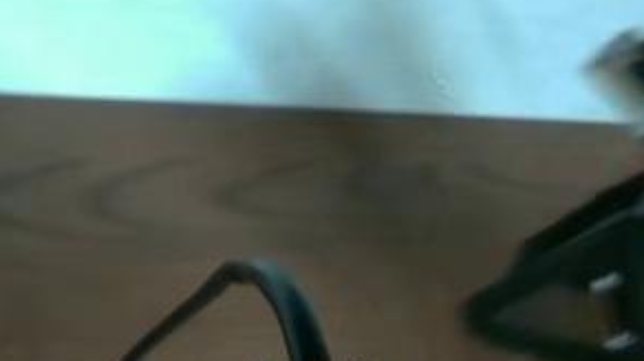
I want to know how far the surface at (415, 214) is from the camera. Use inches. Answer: 27.6 inches
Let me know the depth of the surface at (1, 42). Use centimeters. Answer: 54.2 centimeters
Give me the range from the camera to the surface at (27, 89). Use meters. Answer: 0.591 meters
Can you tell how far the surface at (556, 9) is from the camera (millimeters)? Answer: 703 millimeters
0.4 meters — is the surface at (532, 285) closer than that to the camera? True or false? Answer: true
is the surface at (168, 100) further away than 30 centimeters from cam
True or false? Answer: true
